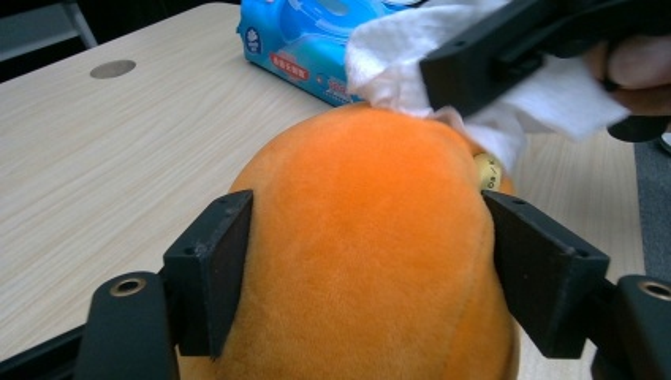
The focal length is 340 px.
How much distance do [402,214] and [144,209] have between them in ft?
0.702

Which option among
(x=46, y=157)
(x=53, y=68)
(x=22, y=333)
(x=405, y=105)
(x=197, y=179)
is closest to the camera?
(x=405, y=105)

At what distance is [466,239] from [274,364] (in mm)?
48

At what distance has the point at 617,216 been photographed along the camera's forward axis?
8.47 inches

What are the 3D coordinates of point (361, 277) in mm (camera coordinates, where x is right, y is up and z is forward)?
(6, -18, 70)

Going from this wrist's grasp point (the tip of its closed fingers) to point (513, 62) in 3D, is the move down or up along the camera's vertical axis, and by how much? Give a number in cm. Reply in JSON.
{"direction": "up", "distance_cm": 4.2}

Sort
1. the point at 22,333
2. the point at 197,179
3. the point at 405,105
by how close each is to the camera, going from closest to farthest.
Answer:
the point at 405,105 → the point at 22,333 → the point at 197,179

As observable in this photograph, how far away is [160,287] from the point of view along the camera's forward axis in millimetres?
62

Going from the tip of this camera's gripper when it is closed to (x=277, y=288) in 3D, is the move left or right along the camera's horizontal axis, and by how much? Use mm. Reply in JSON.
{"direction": "left", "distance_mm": 23}

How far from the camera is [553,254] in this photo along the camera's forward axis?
6.8 cm

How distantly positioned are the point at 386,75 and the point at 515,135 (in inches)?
1.82

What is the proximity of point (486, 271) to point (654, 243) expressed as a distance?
1198 millimetres

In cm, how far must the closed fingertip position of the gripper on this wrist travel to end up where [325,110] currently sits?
21.8

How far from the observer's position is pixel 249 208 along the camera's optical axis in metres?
0.087

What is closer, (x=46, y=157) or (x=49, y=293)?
(x=49, y=293)

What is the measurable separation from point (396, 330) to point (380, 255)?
0.048ft

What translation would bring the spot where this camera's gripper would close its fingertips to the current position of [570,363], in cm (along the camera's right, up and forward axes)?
(9.5, -7.1, 3.9)

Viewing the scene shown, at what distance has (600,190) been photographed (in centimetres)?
23.1

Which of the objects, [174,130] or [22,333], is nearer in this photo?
[22,333]

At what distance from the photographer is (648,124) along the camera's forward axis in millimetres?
160

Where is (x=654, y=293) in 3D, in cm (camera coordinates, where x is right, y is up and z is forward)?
(5.8, -1.9, 6.1)

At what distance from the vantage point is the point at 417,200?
0.076m

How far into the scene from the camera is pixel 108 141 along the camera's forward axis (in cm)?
29.1

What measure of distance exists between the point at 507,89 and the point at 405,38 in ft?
0.113

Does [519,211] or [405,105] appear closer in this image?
[519,211]

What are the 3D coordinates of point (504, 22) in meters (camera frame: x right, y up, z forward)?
(0.047, 0.046, 0.093)

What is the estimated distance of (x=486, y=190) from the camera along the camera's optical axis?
0.321ft
